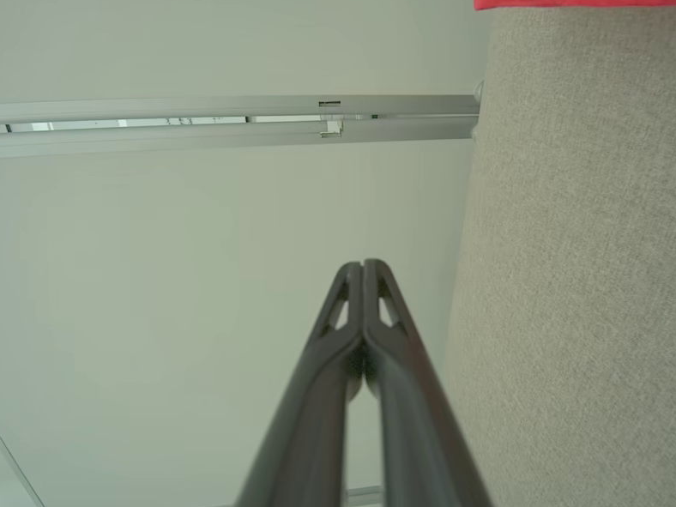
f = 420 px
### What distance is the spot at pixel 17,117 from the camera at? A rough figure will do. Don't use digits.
Fifty-two centimetres.

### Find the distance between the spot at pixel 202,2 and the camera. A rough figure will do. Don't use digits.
Forty-nine centimetres.

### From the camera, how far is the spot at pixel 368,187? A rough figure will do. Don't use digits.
Sixty centimetres.

